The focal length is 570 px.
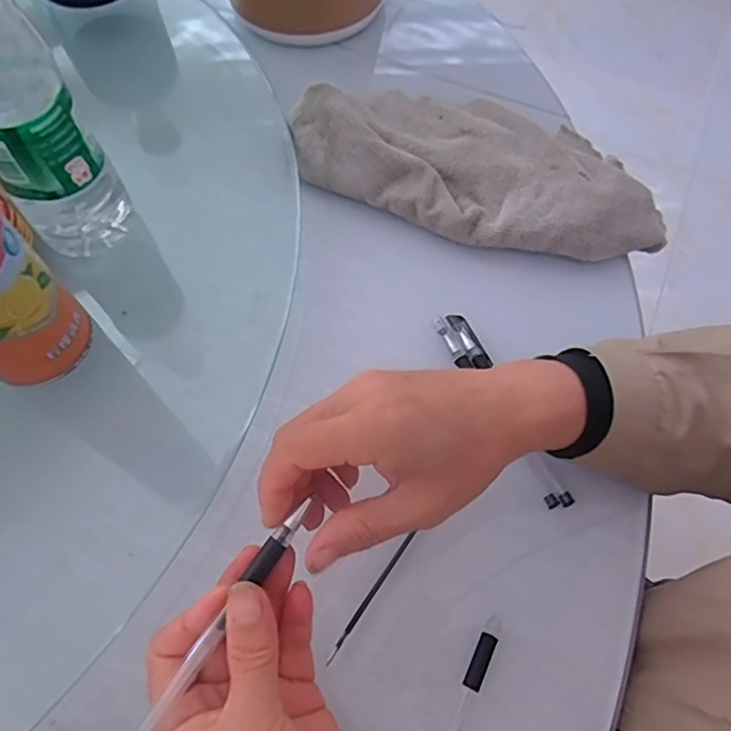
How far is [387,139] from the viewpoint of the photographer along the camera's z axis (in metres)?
0.472

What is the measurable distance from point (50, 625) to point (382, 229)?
0.410m

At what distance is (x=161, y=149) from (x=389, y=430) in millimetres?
634

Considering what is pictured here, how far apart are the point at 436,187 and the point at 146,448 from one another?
336 mm

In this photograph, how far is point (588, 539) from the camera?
0.329 metres

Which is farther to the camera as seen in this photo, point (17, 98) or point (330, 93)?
point (330, 93)

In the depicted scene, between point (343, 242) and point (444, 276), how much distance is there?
0.267ft

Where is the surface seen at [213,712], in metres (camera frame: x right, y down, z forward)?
(-0.062, 0.143, 0.237)

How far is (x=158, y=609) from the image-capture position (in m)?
0.323

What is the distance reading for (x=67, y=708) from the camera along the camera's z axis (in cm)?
30.4

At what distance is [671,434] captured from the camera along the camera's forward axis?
11.50 inches

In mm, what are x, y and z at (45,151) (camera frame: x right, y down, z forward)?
(-176, -119, 329)

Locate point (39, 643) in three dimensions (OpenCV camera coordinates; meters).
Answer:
(-0.255, 0.218, 0.462)

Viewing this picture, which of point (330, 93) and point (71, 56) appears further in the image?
point (71, 56)

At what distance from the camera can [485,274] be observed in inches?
16.63

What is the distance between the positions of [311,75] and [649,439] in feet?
1.583

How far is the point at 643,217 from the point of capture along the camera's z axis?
16.64 inches

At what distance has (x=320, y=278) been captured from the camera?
0.423 meters

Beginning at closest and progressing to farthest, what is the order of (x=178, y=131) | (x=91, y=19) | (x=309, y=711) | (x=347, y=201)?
(x=309, y=711)
(x=347, y=201)
(x=91, y=19)
(x=178, y=131)

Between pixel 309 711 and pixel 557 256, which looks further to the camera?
pixel 557 256

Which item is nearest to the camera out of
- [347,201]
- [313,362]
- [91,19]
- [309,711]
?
[309,711]

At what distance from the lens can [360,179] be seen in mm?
440

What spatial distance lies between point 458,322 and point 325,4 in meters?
0.341
